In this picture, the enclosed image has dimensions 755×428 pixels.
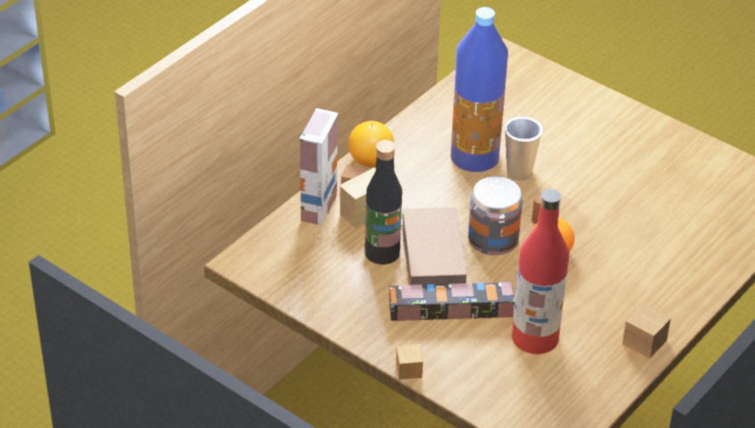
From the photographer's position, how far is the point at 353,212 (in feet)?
10.13

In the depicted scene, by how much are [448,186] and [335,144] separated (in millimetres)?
237

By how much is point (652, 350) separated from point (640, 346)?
0.02m

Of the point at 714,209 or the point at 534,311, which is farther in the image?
the point at 714,209

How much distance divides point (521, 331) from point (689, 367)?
1021 millimetres

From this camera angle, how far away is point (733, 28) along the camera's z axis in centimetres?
469.0

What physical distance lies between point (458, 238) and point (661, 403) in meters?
0.90

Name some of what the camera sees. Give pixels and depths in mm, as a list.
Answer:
- cup (522, 146): 3143 mm
- bottle (384, 209): 2956 mm

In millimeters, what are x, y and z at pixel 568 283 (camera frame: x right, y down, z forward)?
(315, 114, 3015)

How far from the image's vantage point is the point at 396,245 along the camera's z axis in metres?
3.02

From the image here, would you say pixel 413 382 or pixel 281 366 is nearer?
pixel 413 382

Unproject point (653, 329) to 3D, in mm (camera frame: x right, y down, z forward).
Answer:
(434, 181, 2866)

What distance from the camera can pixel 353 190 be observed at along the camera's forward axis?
307.6 cm

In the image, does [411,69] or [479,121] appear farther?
[411,69]

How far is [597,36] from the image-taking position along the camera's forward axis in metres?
4.66

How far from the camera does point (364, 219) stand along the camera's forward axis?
310.9 cm

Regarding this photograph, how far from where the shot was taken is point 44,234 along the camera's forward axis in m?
4.05

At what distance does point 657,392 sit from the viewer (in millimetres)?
3739
